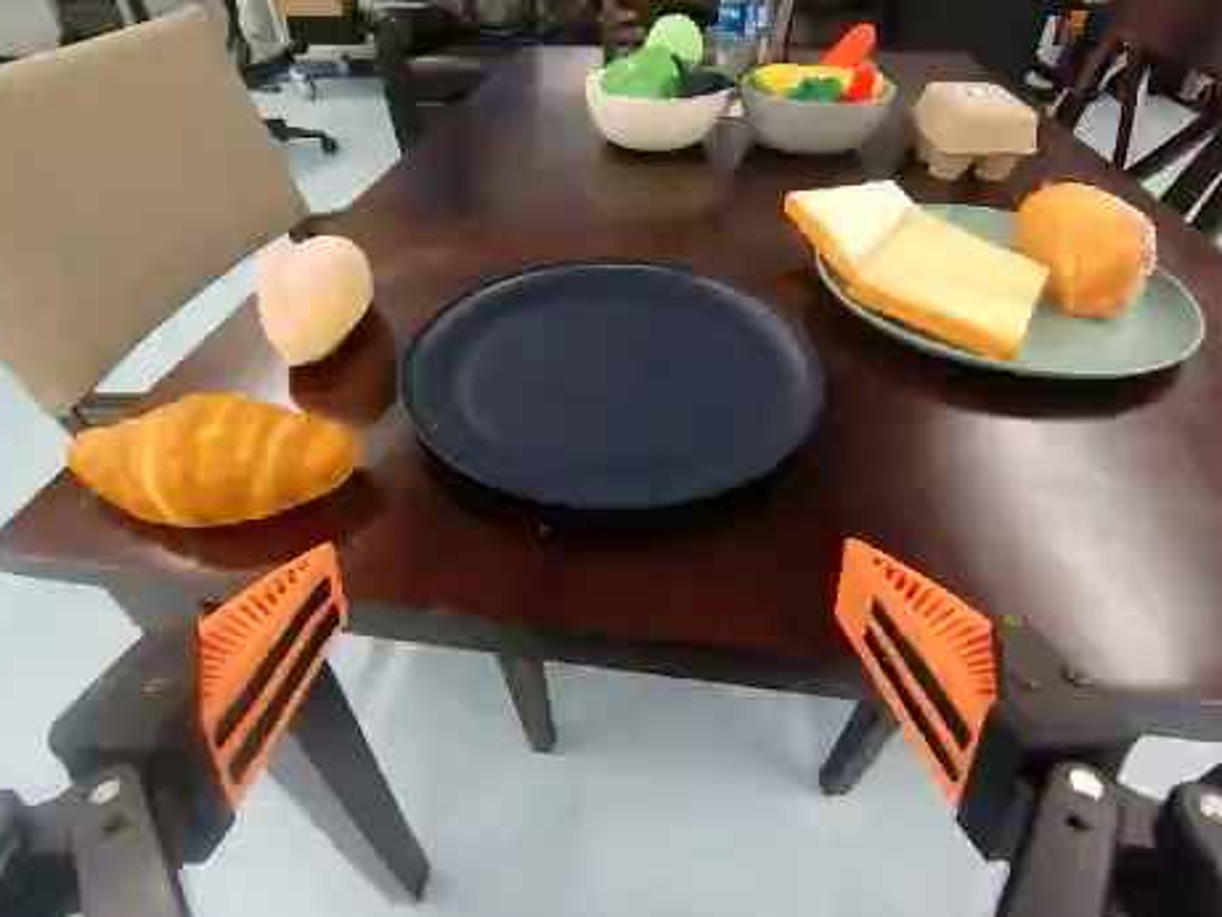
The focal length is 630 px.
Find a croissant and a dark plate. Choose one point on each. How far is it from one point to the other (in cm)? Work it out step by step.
Croissant: at (213, 465), depth ≈ 29.6 cm
Dark plate: at (613, 380), depth ≈ 39.5 cm
Gap in the image plane ≈ 19.7 cm
Depth gap = 39.5 - 29.6 = 9.9 cm
Distance = √(gap in the image plane² + depth gap²) = √(19.7² + 9.9²) = 22.0 cm
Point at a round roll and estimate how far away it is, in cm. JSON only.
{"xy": [1088, 247], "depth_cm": 43.0}
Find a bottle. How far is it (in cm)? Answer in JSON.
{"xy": [748, 3], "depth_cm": 72.9}
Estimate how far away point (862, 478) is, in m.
0.33
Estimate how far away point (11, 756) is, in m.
0.95
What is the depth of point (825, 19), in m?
3.19
